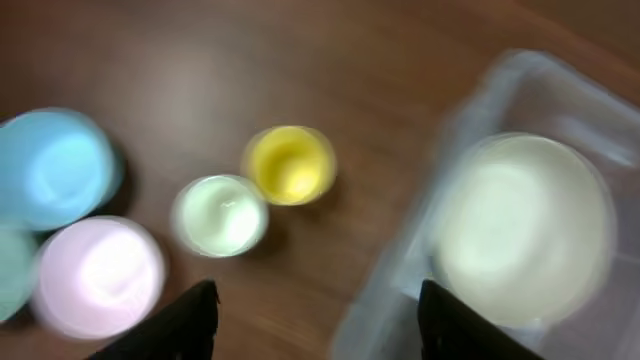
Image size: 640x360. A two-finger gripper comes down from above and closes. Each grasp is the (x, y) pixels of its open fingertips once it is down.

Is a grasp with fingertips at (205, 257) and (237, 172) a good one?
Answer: Yes

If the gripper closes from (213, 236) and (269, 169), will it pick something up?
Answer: No

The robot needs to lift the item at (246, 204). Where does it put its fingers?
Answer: [[217, 173], [236, 259]]

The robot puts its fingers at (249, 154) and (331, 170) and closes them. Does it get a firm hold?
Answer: Yes

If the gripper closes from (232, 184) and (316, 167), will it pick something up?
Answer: No

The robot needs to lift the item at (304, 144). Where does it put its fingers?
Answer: [[246, 172], [332, 164]]

